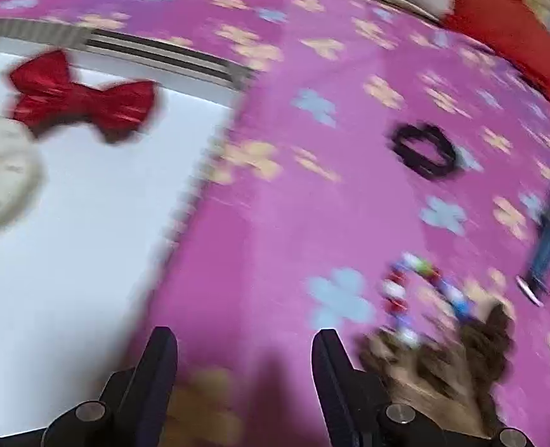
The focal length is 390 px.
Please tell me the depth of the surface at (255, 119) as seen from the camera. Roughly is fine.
roughly 0.27m

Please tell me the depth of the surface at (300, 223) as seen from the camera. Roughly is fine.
roughly 0.23m

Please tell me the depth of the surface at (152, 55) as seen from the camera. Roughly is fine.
roughly 0.25m

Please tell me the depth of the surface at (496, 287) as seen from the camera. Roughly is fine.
roughly 0.24m

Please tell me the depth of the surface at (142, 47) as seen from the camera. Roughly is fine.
roughly 0.25m

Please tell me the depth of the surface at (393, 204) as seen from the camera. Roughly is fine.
roughly 0.26m

